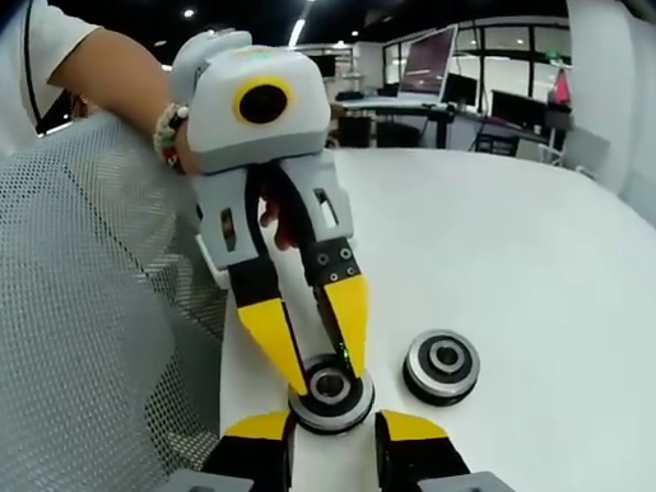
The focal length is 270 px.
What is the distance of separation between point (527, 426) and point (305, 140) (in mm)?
206

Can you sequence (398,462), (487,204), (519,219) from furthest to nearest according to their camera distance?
1. (487,204)
2. (519,219)
3. (398,462)

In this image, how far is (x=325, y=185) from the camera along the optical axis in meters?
0.149

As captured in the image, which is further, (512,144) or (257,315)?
(512,144)

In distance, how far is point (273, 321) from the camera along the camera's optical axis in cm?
11.5

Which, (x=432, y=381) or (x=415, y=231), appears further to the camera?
(x=415, y=231)

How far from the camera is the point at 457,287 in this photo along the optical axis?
0.649ft

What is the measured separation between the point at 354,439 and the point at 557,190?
64.1 cm

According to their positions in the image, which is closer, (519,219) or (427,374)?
(427,374)

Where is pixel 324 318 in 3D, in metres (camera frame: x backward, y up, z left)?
(-0.142, -0.039, 0.002)

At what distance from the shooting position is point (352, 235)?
14.0 centimetres

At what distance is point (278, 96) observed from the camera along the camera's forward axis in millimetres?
113

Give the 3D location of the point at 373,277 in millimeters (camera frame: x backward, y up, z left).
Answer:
(-213, -25, -37)

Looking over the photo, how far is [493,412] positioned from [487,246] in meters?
0.181

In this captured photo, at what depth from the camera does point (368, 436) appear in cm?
10.9

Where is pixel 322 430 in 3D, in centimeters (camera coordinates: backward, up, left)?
(-10.5, -8.6, 0.3)

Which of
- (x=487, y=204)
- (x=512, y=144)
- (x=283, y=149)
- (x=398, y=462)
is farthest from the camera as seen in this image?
(x=512, y=144)

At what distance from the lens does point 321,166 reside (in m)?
0.153

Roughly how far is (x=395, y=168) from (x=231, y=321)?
0.382 m

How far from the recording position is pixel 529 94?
2.159 m

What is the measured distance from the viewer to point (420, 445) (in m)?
0.067

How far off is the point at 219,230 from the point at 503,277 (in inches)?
9.03

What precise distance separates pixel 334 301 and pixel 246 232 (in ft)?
0.182
